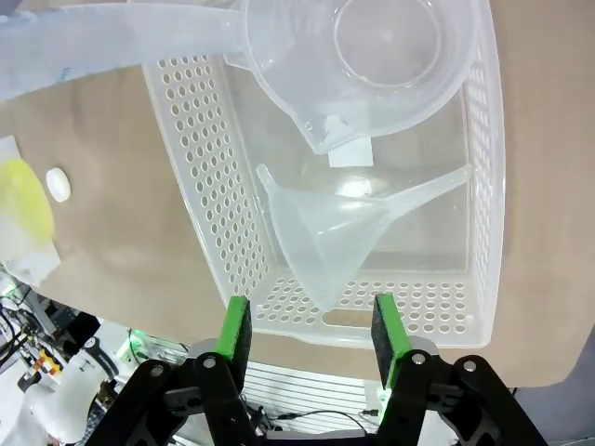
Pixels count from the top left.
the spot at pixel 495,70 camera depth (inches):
5.4
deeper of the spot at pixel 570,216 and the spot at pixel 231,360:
spot at pixel 570,216
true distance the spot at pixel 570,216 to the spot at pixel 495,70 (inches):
6.4
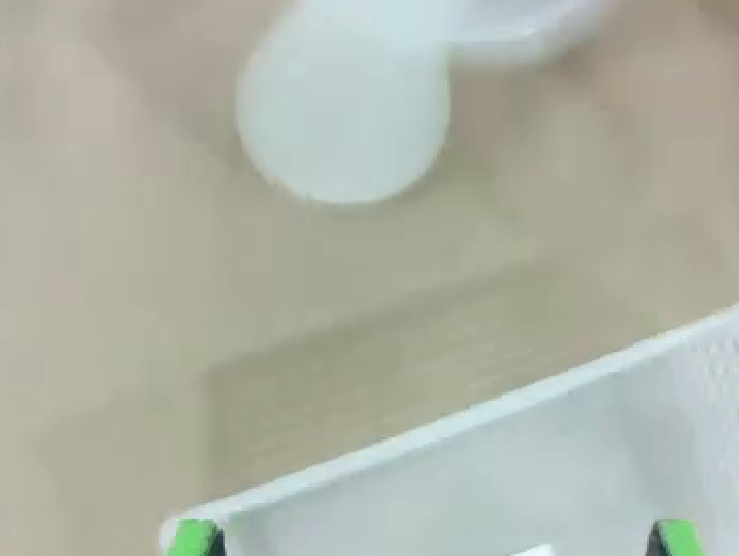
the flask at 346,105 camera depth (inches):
14.8
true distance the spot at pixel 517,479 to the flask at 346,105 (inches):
8.4
